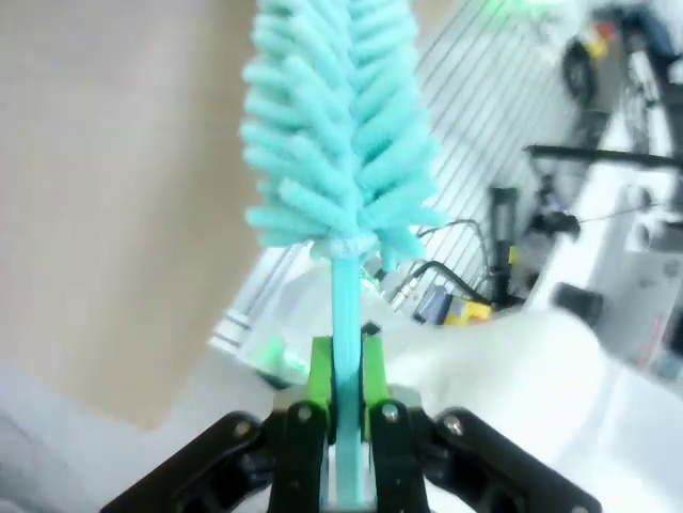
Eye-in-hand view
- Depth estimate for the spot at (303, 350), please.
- Roughly 55 centimetres from the viewpoint.
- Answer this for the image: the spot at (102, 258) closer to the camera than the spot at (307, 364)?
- Yes.
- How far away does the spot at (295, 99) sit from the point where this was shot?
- The camera is 11 centimetres from the spot at (295, 99).
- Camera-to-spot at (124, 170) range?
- 30 centimetres or so.
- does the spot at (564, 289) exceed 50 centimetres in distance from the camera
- Yes.
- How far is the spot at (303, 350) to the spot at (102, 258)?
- Around 32 centimetres, point to point.
